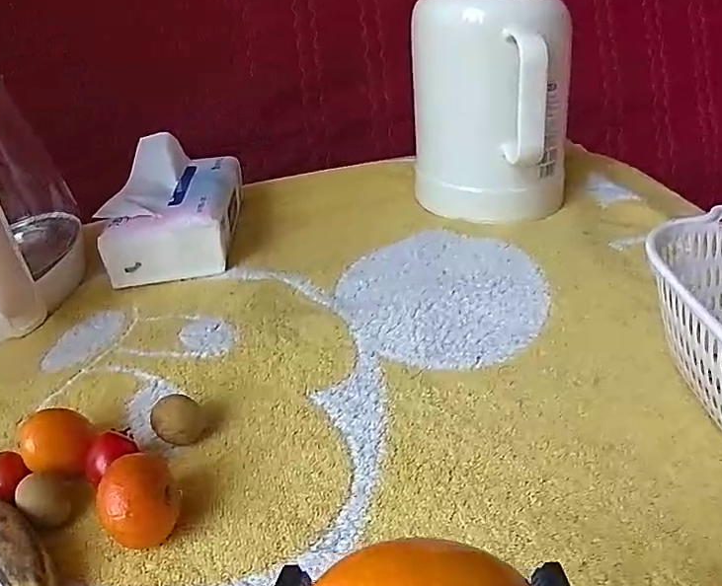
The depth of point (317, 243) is 456 millimetres.
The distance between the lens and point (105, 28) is 838 millimetres.
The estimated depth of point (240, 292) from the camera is 397 millimetres.
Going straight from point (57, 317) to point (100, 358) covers 91 millimetres.
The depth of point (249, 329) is 353 millimetres.
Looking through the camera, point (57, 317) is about 413 millimetres away.
